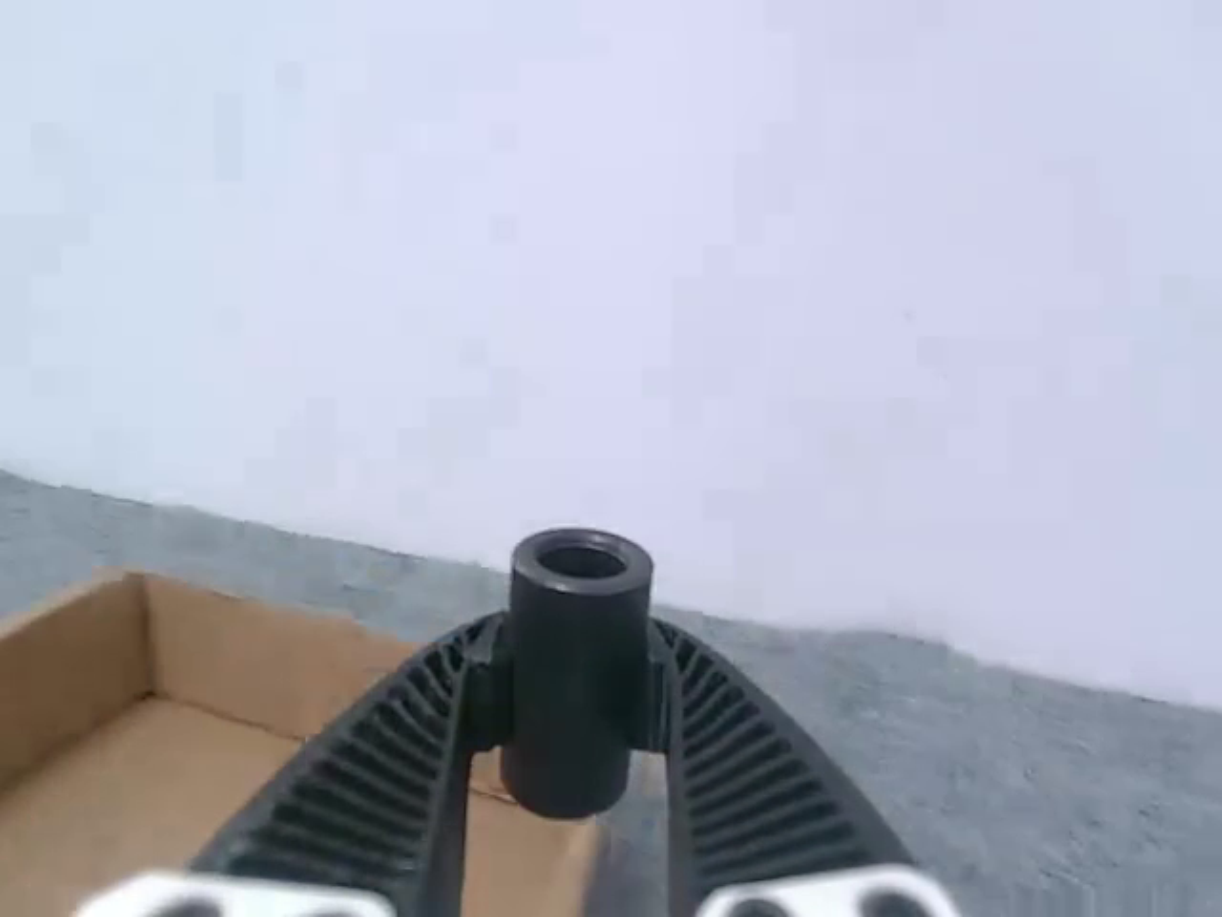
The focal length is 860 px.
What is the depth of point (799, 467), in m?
0.383
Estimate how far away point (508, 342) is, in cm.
37.7
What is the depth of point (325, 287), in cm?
37.5
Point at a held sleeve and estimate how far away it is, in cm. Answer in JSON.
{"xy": [579, 667], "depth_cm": 10.8}
